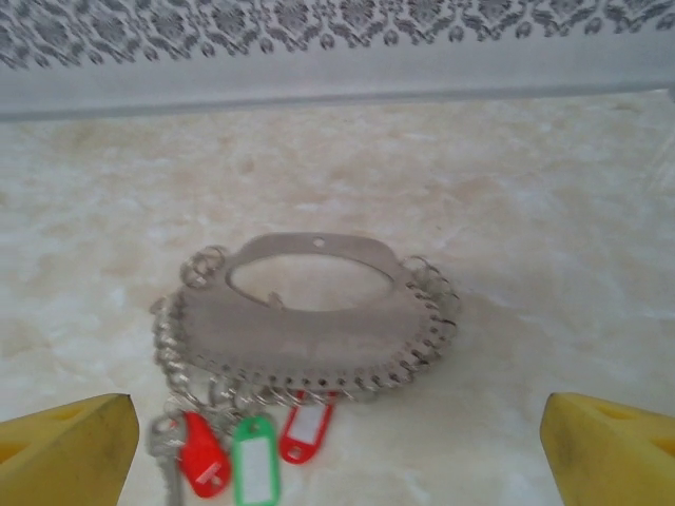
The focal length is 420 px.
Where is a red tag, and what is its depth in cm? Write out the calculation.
Position in the image: (303, 434)
Opposite edges: (293, 462), (313, 404)
Apparent size = sqrt((313 - 293)^2 + (462 - 404)^2) = 61 px
True size ≈ 3.1 cm
Distance from the camera = focal length * true size / apparent size = 420 * 3.1 / 61 = 21.3 cm
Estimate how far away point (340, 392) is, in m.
0.23
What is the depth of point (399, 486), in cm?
20.5
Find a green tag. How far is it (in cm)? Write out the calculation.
Position in the image: (254, 438)
Opposite edges: (235, 462), (278, 460)
Apparent size = sqrt((278 - 235)^2 + (462 - 460)^2) = 43 px
True size ≈ 2.3 cm
Distance from the camera = focal length * true size / apparent size = 420 * 2.3 / 43 = 22.5 cm
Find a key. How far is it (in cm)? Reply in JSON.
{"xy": [167, 434], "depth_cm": 23.1}
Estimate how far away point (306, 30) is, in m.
0.39
